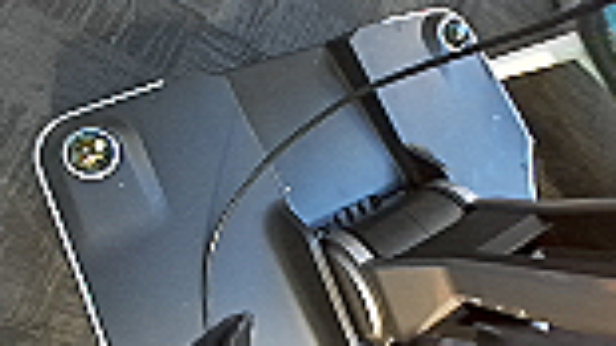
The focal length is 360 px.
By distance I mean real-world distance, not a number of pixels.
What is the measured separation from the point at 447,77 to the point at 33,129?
0.676m

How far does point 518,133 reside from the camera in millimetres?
582

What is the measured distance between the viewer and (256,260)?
396 mm

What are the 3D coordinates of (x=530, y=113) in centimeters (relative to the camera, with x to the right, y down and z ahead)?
(65.0, -17.4, 106.9)

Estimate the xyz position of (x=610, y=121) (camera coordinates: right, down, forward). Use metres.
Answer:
(0.996, -0.170, 1.215)

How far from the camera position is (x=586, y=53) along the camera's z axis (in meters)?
0.731

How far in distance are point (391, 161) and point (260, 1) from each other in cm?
48.8

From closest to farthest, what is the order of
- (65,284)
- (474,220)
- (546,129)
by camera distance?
(474,220), (65,284), (546,129)

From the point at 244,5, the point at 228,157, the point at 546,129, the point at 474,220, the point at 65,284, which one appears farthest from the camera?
the point at 546,129

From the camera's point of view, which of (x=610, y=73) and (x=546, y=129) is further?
(x=546, y=129)

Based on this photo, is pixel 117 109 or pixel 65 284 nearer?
pixel 117 109

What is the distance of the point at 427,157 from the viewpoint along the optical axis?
1.628 feet

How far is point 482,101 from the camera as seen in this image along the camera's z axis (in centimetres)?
57.1

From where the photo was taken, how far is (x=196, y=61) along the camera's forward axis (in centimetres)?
70.0

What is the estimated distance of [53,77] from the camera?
23.54 inches

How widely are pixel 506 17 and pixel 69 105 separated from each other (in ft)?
3.830

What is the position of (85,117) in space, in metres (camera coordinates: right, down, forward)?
(-0.242, -0.061, 0.378)

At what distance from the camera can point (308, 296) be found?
40.2cm

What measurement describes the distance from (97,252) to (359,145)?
350 millimetres

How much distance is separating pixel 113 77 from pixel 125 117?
30.0cm

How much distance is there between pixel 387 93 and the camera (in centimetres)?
52.0

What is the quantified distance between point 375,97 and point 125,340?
16.84 inches

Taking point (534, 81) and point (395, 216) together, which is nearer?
point (395, 216)
